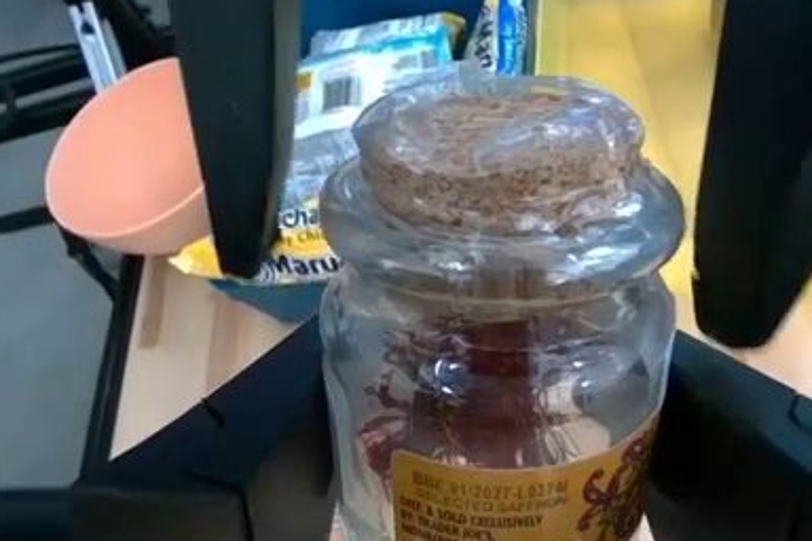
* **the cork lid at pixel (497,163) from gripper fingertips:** 5.4 centimeters
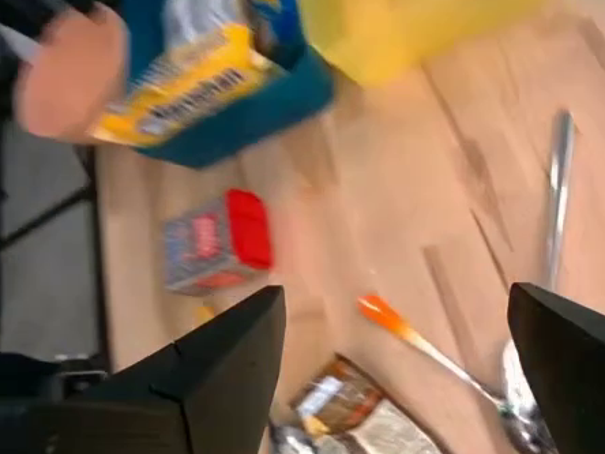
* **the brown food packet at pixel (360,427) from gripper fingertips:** 21.5 centimeters
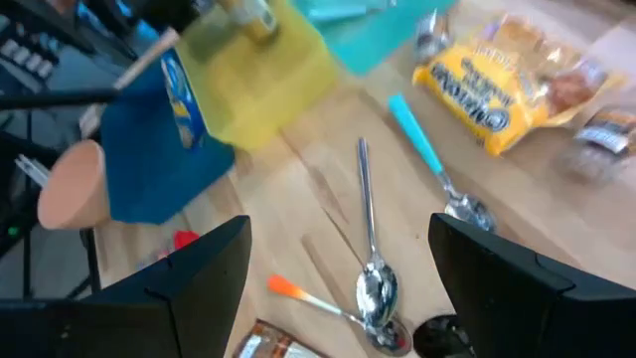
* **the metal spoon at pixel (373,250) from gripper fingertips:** 23.3 centimeters
